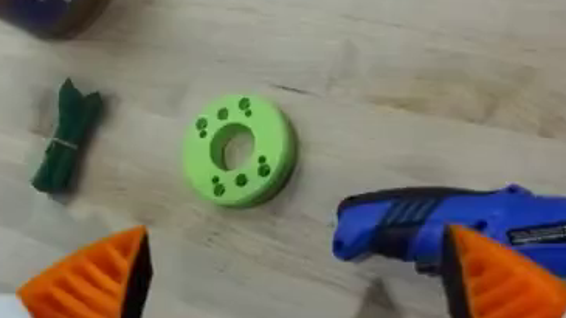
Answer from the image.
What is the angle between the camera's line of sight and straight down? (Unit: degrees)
28°

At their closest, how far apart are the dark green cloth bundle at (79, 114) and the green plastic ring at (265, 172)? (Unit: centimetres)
10.8 centimeters

